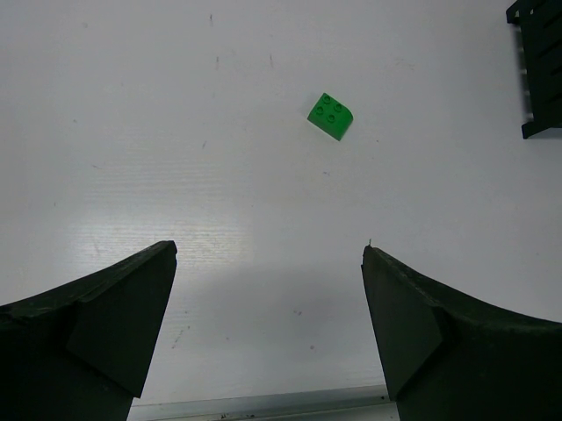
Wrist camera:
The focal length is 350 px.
[INFO] the loose green lego at (331, 117) forward distance from tips along the approach axis: 25.3 cm
[INFO] left/right shift for the loose green lego at (331, 117): 6.1 cm right
